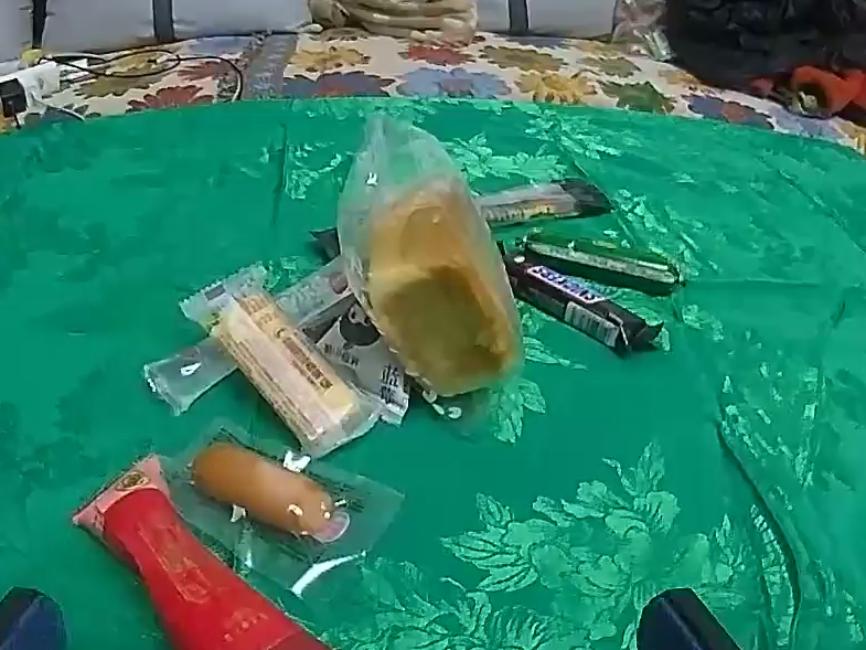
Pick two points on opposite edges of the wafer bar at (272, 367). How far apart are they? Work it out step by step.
Real span ~ 3.1 cm
Opposite edges: (254, 385), (305, 338)
Span in the image = sqrt((305 - 254)**2 + (385 - 338)**2) = 69 px
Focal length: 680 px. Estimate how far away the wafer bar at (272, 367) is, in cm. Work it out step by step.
Depth = focal length * real span / span in the image = 680 * 3.1 / 69 = 30.6 cm
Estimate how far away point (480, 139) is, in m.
0.561
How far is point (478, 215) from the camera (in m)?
0.270
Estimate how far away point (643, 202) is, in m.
0.473
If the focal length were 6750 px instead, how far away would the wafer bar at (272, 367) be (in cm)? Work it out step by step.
Depth = focal length * real span / span in the image = 6750 * 3.1 / 69 = 303.3 cm
